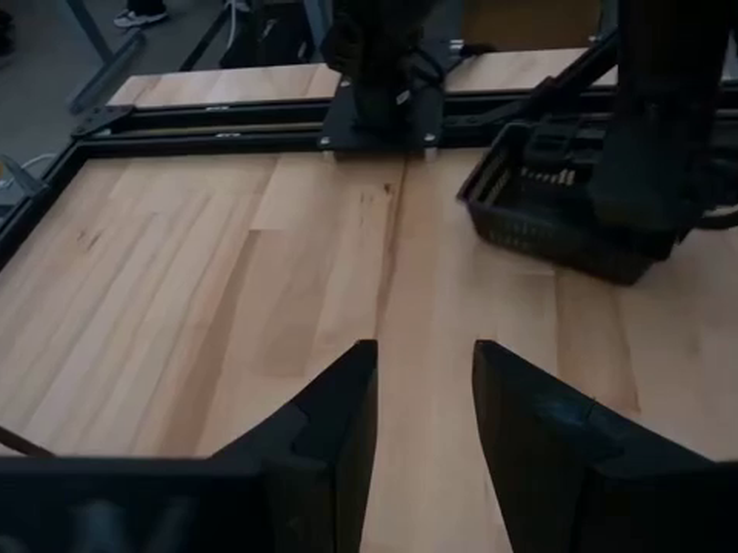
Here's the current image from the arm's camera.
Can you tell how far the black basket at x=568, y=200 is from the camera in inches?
14.8 inches
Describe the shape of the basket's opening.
The basket's opening is roughly rectangular.
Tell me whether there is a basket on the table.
Yes, there is a basket on the table.
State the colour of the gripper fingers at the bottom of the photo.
The gripper fingers are black.
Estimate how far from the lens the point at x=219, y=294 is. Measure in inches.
17.2 inches
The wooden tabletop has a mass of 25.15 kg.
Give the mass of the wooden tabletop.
The wooden tabletop has a mass of 25.15 kg.
